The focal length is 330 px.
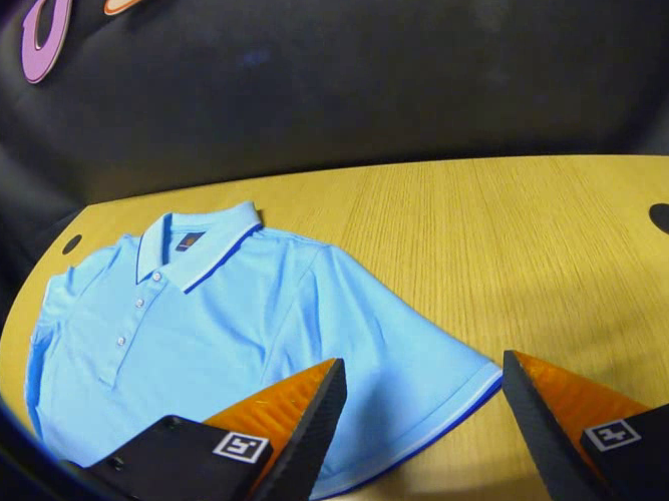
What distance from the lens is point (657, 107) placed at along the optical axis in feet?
0.696

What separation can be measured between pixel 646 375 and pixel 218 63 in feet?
1.597

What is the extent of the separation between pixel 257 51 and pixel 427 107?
0.202 metres

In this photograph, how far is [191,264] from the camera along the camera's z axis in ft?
1.005

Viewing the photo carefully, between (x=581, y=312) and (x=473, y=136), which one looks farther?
(x=473, y=136)

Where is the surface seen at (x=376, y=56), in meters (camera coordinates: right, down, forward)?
(0.029, -0.217, 0.265)

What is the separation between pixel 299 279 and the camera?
257 millimetres

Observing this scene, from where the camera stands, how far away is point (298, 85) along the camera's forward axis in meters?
0.303

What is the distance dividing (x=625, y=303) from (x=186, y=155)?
0.510 meters

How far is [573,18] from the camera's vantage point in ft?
0.571

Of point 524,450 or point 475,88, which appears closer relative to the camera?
point 524,450

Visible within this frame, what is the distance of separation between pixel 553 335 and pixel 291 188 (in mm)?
308

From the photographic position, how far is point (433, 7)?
0.212m

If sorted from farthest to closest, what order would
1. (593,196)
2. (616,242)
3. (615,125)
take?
(615,125) → (593,196) → (616,242)

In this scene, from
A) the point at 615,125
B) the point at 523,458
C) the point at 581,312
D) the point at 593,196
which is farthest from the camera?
the point at 615,125

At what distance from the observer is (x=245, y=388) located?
188mm

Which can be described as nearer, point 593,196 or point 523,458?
point 523,458

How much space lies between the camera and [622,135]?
10.22 inches

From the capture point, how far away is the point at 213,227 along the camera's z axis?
13.37 inches

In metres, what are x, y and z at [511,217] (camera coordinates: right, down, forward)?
(0.146, -0.030, 0.237)

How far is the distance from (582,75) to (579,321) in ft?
0.995

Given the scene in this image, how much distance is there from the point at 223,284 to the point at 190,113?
0.249 m

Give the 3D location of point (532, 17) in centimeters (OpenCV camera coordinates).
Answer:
(17.5, -26.4, 19.1)
